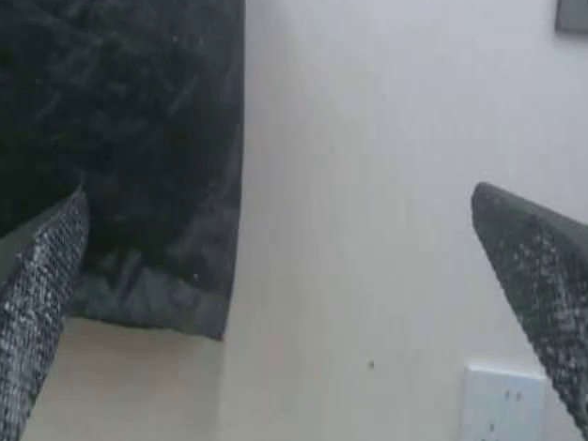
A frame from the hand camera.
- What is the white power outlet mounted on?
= The pale wall.
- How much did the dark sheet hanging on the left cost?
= I can't tell its price from a photo.
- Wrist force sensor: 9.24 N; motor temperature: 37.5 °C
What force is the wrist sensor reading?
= 9.24 N
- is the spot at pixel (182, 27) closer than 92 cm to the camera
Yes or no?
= Yes.
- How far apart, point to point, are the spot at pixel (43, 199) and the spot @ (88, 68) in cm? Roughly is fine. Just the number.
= 10
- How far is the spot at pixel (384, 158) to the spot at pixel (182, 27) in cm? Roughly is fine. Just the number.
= 22
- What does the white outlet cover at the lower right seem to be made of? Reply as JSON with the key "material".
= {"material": "plastic"}
